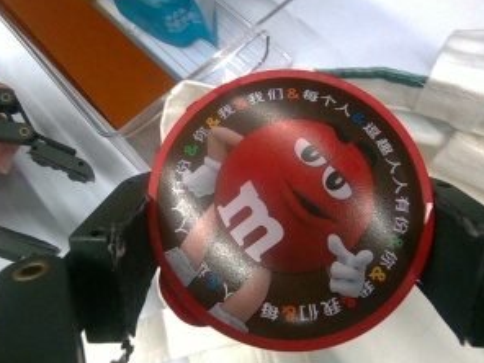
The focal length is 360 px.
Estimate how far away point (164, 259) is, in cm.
8.6
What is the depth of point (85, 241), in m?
0.07
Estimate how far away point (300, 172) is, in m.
0.09
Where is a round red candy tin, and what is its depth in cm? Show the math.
Pixel: (291, 192)
Edges: (291, 71), (291, 349)
Apparent size = 349 - 71 = 278 px
Physical size ~ 6.6 cm
Depth = focal length * physical size / apparent size = 360 * 6.6 / 278 = 8.5 cm
